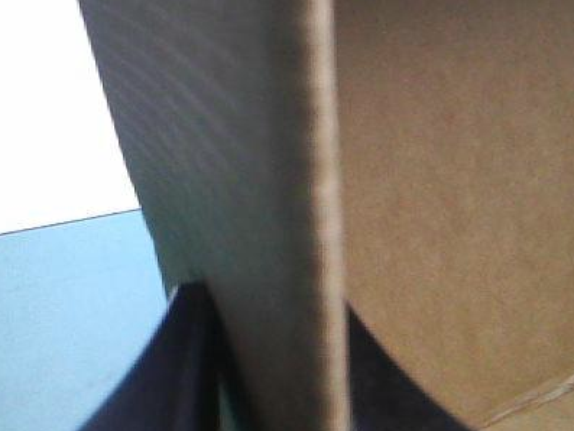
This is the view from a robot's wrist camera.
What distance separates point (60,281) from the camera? 51.8 cm
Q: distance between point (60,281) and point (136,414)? 46.2 cm
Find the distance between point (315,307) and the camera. 7.4 cm
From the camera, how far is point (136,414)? 8.1 cm
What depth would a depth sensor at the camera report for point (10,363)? 46.8 cm
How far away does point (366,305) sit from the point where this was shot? 19.2 cm
